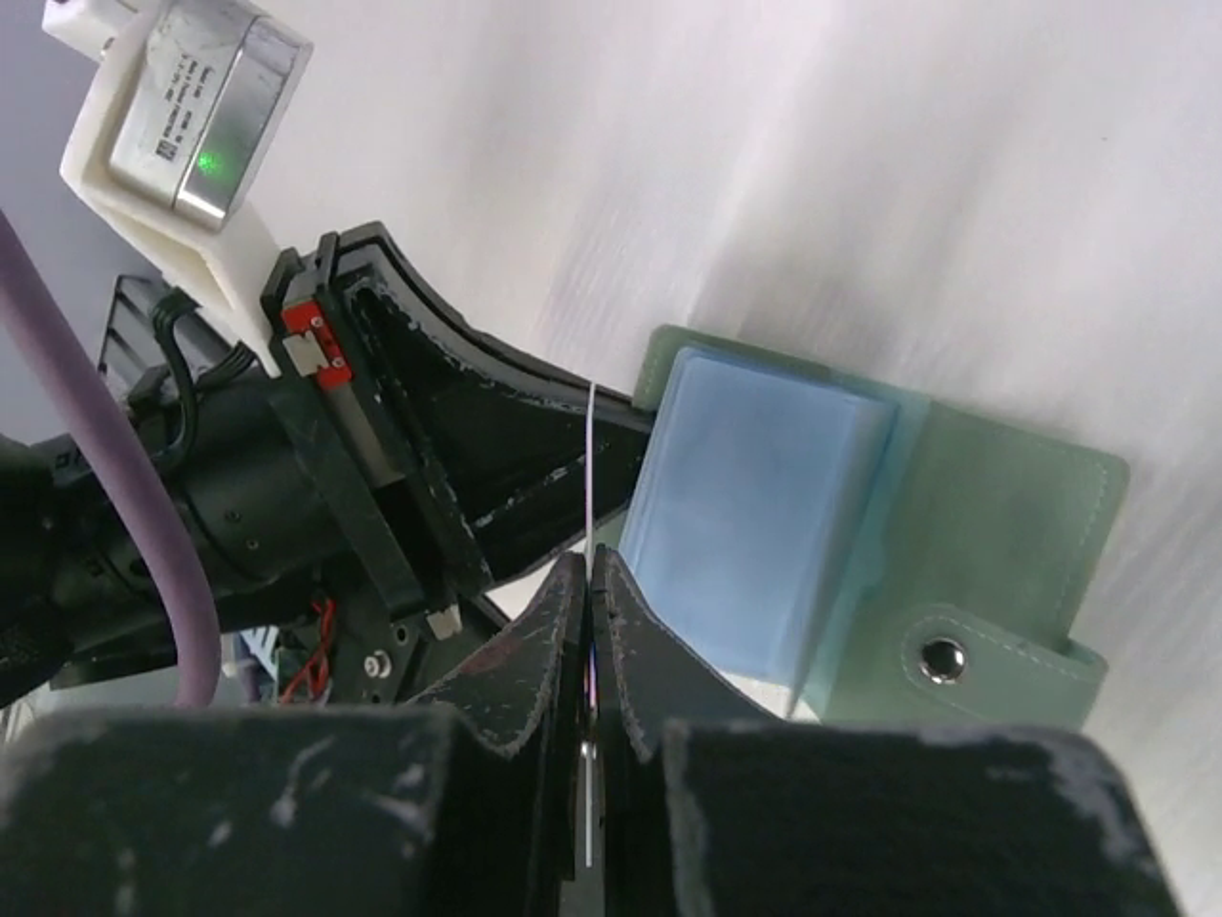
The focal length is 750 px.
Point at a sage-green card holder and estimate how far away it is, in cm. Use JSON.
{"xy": [990, 516], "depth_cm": 21.1}
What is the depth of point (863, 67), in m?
0.233
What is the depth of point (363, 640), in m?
0.374
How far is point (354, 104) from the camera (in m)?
0.388
